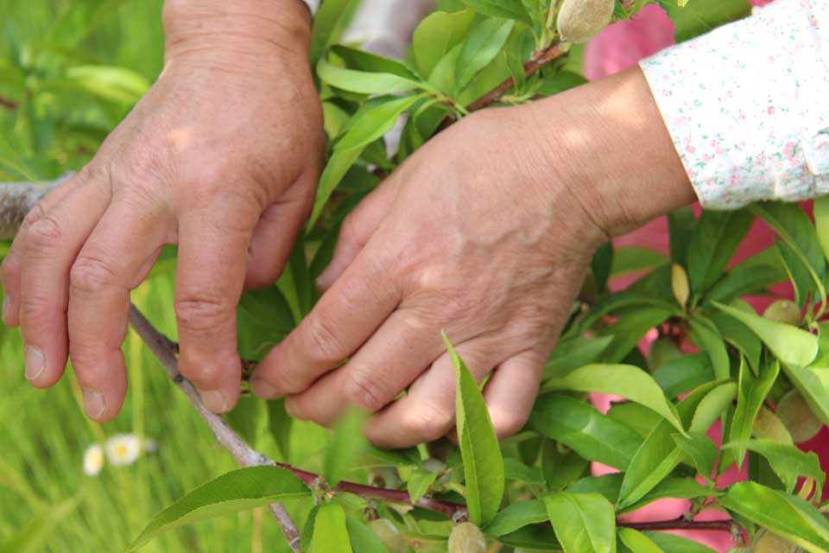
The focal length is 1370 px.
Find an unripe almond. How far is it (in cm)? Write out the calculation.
Pixel: (798, 416)
Edge pixels: (785, 395), (810, 439)
Size in pixels = √((810 − 785)² + (439 − 395)²) = 51 px
Real size ≈ 2.2 cm
Distance from the camera = focal length × real size ÷ size in pixels = 1370 × 2.2 ÷ 51 = 59.1 cm
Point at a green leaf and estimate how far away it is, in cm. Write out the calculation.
Pixel: (476, 446)
Edge pixels: (445, 335), (490, 520)
Size in pixels = √((490 − 445)² + (520 − 335)²) = 190 px
Real size ≈ 7.2 cm
Distance from the camera = focal length × real size ÷ size in pixels = 1370 × 7.2 ÷ 190 = 51.9 cm
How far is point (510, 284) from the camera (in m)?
0.610
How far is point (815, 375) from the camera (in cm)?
56.7
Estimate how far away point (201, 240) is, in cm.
58.4
